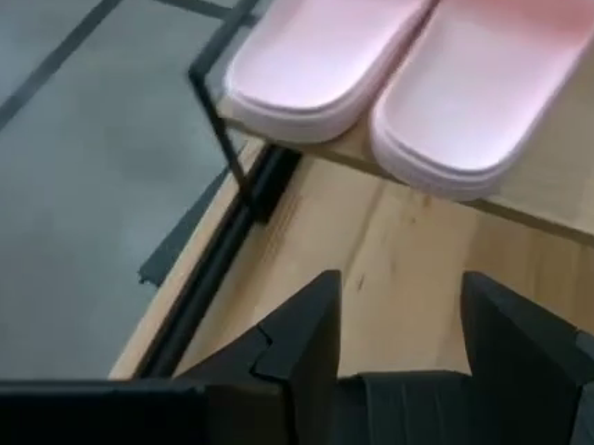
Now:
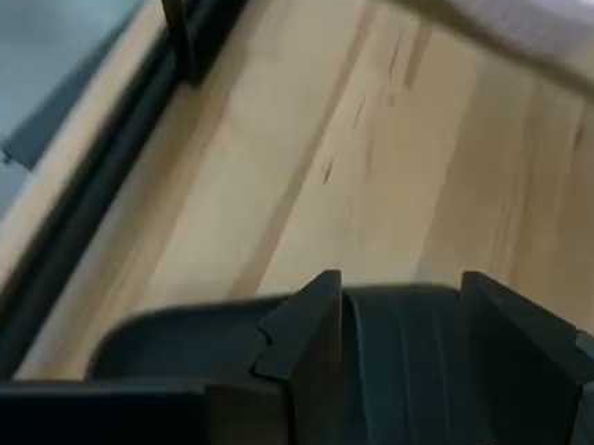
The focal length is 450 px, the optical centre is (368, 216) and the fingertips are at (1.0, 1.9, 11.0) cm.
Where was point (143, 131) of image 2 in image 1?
[230, 254]
